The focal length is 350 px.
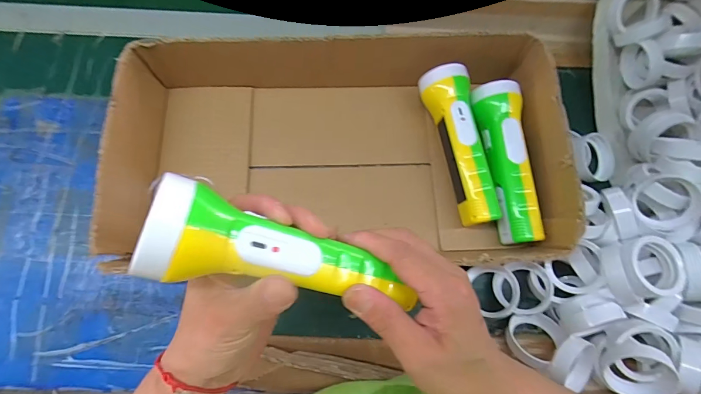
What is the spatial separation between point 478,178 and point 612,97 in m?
0.249

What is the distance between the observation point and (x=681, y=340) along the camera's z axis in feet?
1.059

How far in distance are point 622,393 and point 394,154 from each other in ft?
1.044

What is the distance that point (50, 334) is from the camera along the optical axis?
1.165 ft

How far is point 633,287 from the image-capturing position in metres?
0.313

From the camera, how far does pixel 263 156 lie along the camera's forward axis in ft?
1.338

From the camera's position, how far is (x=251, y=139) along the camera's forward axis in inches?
16.13

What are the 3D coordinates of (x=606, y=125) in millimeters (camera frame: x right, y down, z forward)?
(314, -87, 434)

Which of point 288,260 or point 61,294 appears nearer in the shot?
point 288,260

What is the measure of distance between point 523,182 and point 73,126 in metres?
0.514

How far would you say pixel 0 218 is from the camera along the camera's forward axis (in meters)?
0.382

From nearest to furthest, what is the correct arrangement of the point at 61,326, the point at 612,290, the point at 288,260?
1. the point at 288,260
2. the point at 612,290
3. the point at 61,326

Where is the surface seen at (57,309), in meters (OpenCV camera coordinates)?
(-0.299, 0.115, 0.361)

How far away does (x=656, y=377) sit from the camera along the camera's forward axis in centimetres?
31.2

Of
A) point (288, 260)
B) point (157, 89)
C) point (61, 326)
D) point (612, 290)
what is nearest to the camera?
point (288, 260)

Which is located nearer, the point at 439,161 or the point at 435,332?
the point at 435,332

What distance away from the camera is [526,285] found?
1.261ft

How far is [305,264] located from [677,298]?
353mm

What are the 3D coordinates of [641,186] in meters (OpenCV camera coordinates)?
(0.300, -0.011, 0.365)

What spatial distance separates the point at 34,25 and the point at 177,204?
50.3cm

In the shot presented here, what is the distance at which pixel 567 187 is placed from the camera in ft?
1.101

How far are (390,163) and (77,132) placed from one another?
371 mm
